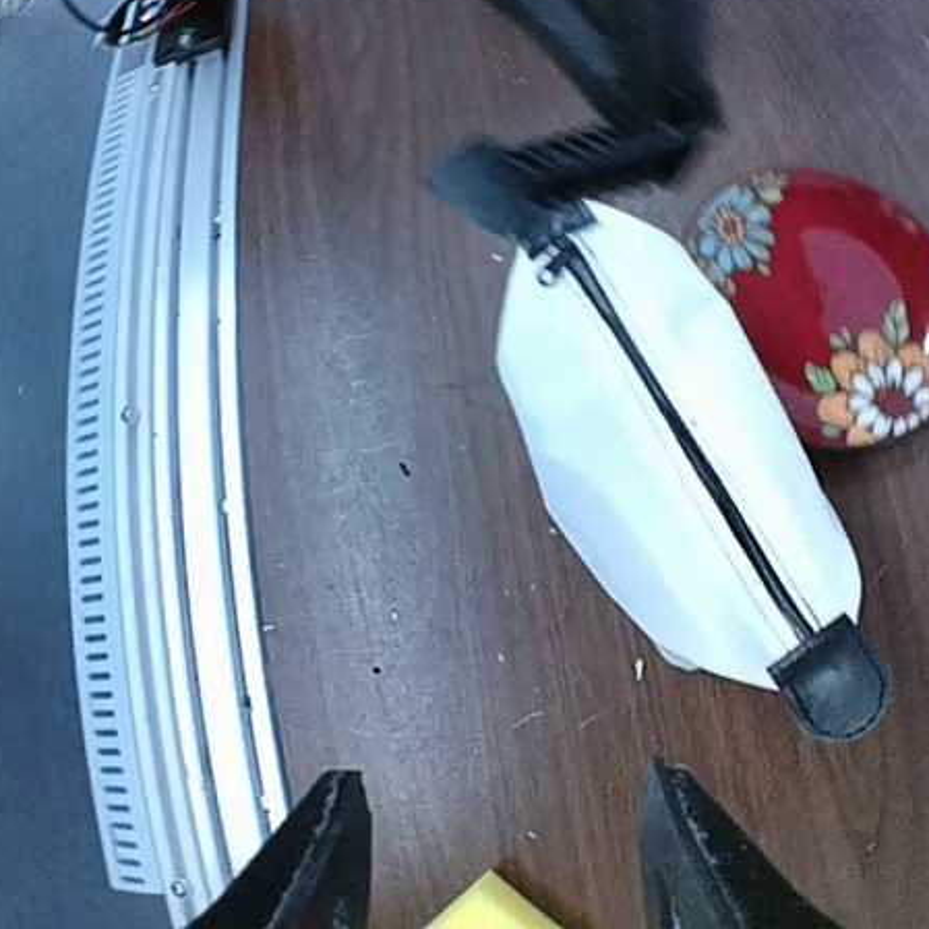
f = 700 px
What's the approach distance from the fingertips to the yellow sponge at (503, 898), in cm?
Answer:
9.6 cm
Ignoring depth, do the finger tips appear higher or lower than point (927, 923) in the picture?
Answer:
Higher
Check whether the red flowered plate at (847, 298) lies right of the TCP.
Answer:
Yep
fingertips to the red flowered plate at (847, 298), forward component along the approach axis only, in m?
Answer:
0.268 m
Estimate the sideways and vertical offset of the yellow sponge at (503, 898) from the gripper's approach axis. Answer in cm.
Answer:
Right by 0.3 cm and down by 21.3 cm
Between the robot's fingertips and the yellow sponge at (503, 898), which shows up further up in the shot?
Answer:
The robot's fingertips
